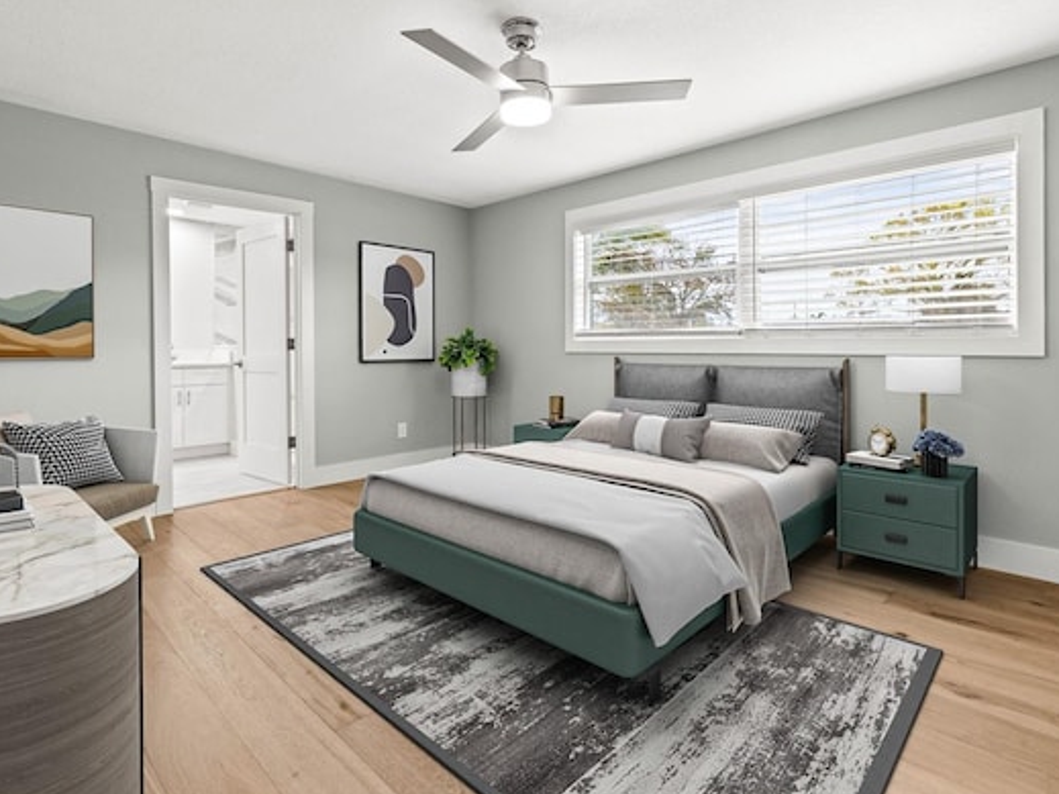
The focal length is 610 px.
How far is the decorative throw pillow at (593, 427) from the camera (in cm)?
410.5
